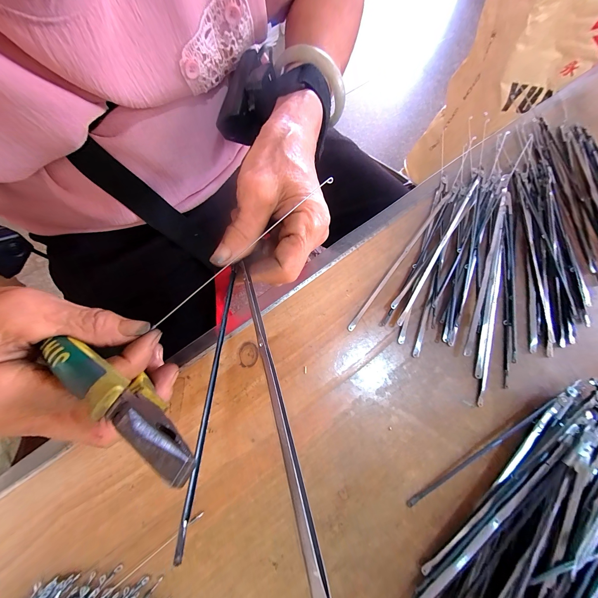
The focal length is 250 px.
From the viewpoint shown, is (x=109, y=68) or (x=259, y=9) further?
(x=259, y=9)

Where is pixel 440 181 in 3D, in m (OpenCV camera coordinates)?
(0.148, -0.123, 0.263)

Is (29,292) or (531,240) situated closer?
(29,292)

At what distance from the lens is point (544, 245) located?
0.242 metres

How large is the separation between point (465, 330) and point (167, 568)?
0.945 feet

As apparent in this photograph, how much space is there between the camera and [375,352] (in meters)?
0.219

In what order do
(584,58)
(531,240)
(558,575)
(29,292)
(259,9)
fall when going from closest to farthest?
1. (29,292)
2. (558,575)
3. (259,9)
4. (531,240)
5. (584,58)

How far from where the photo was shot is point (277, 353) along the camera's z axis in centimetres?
21.6

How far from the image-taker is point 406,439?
20.0 cm

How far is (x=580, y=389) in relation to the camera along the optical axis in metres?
0.197

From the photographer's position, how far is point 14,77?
14.6 cm

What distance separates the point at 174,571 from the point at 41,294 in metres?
0.199

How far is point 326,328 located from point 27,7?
0.250m

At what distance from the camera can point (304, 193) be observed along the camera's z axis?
163mm

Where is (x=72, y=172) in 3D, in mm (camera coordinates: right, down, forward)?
(-207, -116, 229)

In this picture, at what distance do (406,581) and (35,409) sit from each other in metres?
0.252

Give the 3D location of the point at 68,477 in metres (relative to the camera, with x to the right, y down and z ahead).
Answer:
(-0.171, 0.132, 0.186)

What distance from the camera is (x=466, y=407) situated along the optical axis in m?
0.207

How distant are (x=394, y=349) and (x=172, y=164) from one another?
271mm

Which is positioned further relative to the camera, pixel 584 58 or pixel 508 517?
pixel 584 58

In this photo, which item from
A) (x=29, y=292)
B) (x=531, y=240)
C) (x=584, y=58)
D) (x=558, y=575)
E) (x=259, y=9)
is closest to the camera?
(x=29, y=292)

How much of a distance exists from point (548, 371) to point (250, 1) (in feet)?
1.275

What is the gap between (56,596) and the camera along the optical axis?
16.1 centimetres
